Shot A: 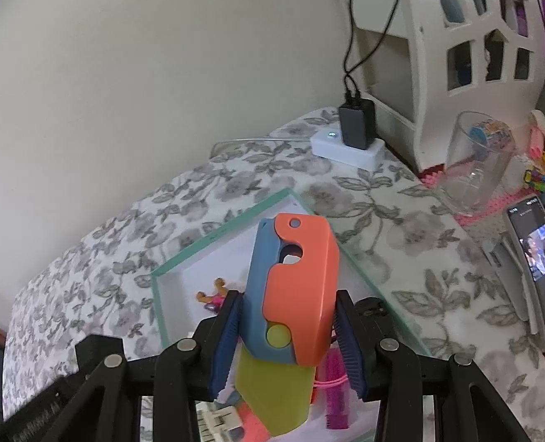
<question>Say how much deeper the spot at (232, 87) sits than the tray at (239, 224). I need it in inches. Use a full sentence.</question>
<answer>How much farther the spot at (232, 87) is than the tray at (239, 224) from the camera: 4.6 in.</answer>
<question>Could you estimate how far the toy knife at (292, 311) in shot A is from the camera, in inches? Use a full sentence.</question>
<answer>From where the picture was taken, the toy knife at (292, 311) in shot A is about 4.1 in away.</answer>
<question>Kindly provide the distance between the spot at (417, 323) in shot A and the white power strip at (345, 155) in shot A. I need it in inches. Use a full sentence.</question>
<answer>From the spot at (417, 323) in shot A to the white power strip at (345, 155) in shot A it is 10.2 in.</answer>
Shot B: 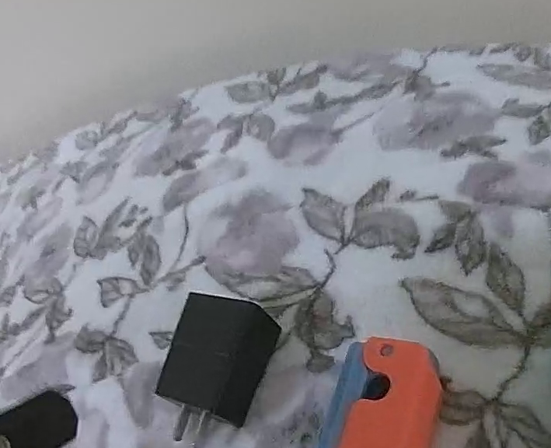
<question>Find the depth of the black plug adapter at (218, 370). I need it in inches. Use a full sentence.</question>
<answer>From the viewpoint of this photo, the black plug adapter at (218, 370) is 7.5 in away.</answer>
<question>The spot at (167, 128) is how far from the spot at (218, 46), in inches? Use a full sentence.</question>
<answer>The estimated distance from the spot at (167, 128) to the spot at (218, 46) is 3.7 in.</answer>
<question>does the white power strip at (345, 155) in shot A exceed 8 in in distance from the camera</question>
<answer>Yep.</answer>
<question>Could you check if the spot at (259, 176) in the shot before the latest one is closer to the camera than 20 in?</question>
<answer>Yep.</answer>
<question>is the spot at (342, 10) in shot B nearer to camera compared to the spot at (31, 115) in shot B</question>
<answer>Yep.</answer>
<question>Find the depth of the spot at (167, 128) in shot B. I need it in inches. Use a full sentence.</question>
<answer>The camera sees the spot at (167, 128) in shot B at a depth of 16.5 in.</answer>
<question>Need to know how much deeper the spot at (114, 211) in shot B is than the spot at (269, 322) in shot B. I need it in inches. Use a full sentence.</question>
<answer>Relative to the camera, the spot at (114, 211) in shot B is deeper than the spot at (269, 322) in shot B by 6.1 in.</answer>
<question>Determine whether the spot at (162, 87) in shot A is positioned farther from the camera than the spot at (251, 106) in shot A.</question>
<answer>Nope.</answer>
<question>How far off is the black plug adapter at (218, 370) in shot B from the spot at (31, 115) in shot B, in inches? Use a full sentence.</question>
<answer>Measured in 3D, the distance from the spot at (31, 115) in shot B to the black plug adapter at (218, 370) in shot B is 21.7 in.</answer>
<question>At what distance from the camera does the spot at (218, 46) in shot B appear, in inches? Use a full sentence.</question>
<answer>The spot at (218, 46) in shot B lies at roughly 17.4 in from the camera.</answer>
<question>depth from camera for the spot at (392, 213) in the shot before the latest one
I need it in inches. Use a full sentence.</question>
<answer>The spot at (392, 213) in the shot before the latest one sits 11.5 in from the camera.</answer>
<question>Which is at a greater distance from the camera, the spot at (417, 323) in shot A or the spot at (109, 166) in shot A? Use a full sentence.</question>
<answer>Of the spot at (417, 323) in shot A and the spot at (109, 166) in shot A, the one sitting further away is the spot at (109, 166) in shot A.</answer>
